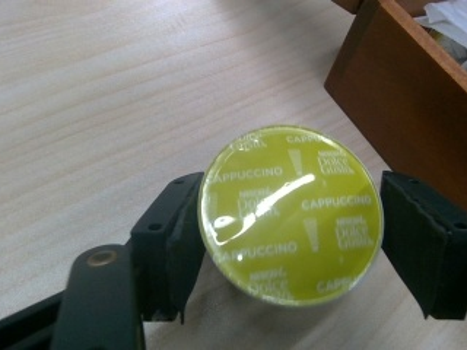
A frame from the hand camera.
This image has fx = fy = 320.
Q1. Ignore everything else; how wide is the round green-lidded coffee cup located at 291,210? No need to be exact.
A1. About 5 cm across.

Q2. how far the wooden box located at 448,133 from the round green-lidded coffee cup located at 291,210
No need to be exact.
A2. Estimated: 7 cm.

Q3. In this image, which is closer: the wooden box located at 448,133 or the round green-lidded coffee cup located at 291,210?
A3. It's the round green-lidded coffee cup.

